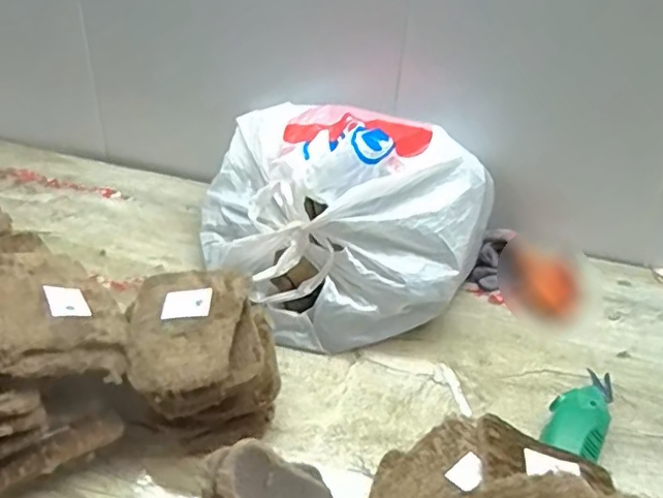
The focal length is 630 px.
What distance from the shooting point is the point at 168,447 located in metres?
0.519

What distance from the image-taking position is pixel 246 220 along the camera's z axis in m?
0.675

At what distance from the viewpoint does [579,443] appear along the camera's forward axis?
508 mm

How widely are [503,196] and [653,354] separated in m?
0.240

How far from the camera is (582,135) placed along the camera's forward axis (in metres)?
0.716

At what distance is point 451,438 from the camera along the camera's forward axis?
18.35 inches

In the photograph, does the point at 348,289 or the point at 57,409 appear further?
the point at 348,289

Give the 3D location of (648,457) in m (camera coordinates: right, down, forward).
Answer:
(0.278, 0.183, 0.552)

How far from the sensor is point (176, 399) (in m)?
0.485

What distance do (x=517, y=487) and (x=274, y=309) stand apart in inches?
11.75

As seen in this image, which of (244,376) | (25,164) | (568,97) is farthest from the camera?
(25,164)

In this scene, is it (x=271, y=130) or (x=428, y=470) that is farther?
(x=271, y=130)

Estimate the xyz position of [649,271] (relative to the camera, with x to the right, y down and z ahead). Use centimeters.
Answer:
(39.0, 2.7, 77.2)

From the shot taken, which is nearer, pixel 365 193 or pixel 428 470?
pixel 428 470

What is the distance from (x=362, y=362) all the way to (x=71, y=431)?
0.875ft

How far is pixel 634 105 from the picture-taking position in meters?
0.684

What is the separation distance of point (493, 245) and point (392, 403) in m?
0.276

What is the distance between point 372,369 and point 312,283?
0.333 feet

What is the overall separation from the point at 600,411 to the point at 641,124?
331 millimetres

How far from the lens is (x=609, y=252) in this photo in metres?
0.775

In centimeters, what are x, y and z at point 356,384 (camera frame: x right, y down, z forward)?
(2.4, 12.8, 59.1)

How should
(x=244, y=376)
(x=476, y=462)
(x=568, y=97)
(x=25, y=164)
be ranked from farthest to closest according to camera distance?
(x=25, y=164) > (x=568, y=97) > (x=244, y=376) > (x=476, y=462)

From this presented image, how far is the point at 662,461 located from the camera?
550mm
